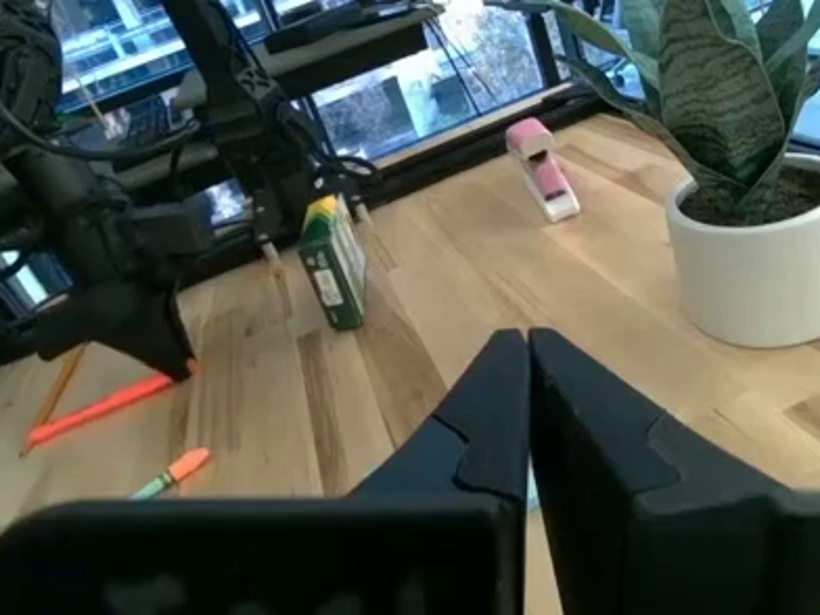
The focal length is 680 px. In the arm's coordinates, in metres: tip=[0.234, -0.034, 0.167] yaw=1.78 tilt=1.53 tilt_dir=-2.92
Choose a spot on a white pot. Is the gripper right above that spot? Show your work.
White pot: at (766, 249)
Going straight down, the gripper lands: below the picture
Gap right in the picture: about 0.107 m
Gap up in the picture: about 0.215 m
Picture right, in the arm's axes = (cos(yaw), sin(yaw)) = (cos(1.78), sin(1.78)) = (-0.208, 0.978)
Picture up, in the arm's axes = (-sin(yaw), cos(yaw)) = (-0.978, -0.208)
Move = gap right * picture right + gap up * picture up = 0.107 * (-0.208, 0.978) + 0.215 * (-0.978, -0.208) = (-0.233, 0.060) m
Goal = tip + move = (0.234, -0.034) + (-0.233, 0.060) = (0.001, 0.026) m
Distance to move = sqrt((-0.233)^2 + 0.060^2) = 0.241 m
Lined up (within 0.02 m)? 0.241 >= 0.02, so no
